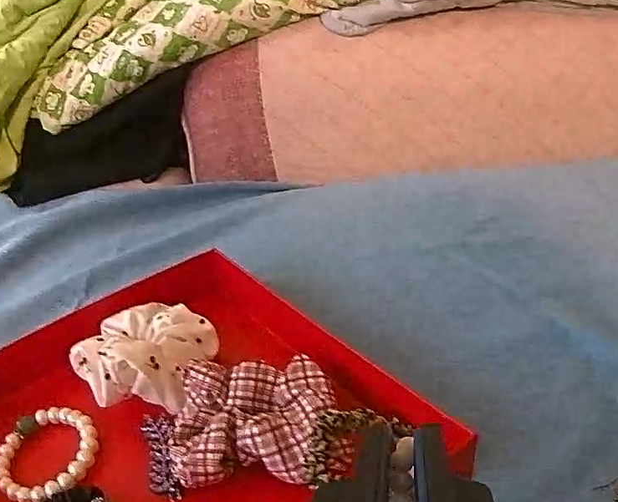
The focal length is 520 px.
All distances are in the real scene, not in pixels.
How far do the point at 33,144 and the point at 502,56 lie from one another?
0.58 m

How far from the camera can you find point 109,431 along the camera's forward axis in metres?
0.26

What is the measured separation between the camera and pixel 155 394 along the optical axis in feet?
0.84

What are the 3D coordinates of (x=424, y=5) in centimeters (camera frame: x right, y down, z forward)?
(11.9, -28.2, 52.8)

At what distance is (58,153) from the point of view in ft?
1.94

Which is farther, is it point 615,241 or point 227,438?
point 615,241

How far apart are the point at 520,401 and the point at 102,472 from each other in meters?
0.22

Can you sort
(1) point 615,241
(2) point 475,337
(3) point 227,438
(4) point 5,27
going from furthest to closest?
(4) point 5,27, (1) point 615,241, (2) point 475,337, (3) point 227,438

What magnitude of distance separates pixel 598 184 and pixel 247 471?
451 mm

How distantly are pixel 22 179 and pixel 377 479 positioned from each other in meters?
0.63

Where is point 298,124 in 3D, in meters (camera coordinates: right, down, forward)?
(-0.015, -0.140, 0.561)

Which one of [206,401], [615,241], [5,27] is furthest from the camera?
[5,27]

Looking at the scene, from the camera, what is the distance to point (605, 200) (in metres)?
0.43

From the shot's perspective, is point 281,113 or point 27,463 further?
point 281,113

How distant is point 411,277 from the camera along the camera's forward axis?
36.3cm

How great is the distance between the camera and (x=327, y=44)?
551 millimetres

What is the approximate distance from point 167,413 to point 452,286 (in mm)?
206

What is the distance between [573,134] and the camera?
1.825 ft

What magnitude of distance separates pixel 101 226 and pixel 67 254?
0.155 ft

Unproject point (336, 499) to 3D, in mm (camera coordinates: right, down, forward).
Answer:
(4, 48, 92)

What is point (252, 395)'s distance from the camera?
0.24 meters

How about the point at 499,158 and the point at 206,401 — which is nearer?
the point at 206,401

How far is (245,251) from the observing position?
435mm
